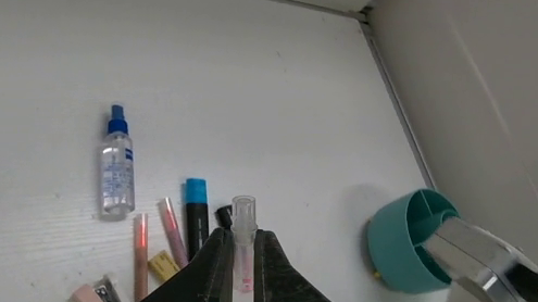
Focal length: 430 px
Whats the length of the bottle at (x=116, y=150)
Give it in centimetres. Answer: 13.1 centimetres
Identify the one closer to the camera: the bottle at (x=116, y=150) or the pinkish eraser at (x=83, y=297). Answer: The pinkish eraser
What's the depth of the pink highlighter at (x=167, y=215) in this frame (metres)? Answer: 0.491 metres
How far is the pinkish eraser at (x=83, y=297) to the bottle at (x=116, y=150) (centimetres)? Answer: 15.8 centimetres
